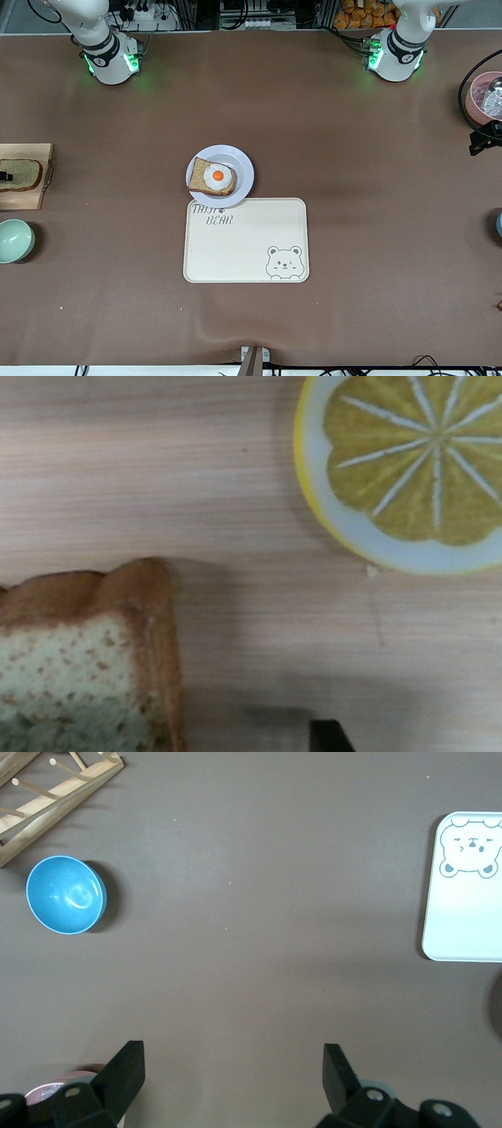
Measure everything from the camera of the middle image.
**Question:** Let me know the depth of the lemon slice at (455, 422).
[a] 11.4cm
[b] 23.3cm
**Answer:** [a] 11.4cm

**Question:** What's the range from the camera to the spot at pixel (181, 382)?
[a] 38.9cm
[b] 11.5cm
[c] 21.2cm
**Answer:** [b] 11.5cm

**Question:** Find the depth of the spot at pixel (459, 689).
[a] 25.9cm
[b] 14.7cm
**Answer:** [b] 14.7cm

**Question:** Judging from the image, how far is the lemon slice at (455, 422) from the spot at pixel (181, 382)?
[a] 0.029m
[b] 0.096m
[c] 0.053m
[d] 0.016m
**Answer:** [c] 0.053m

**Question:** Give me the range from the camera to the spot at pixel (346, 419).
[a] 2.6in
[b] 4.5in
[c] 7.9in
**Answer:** [b] 4.5in

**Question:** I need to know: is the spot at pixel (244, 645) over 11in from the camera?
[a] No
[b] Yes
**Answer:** [a] No

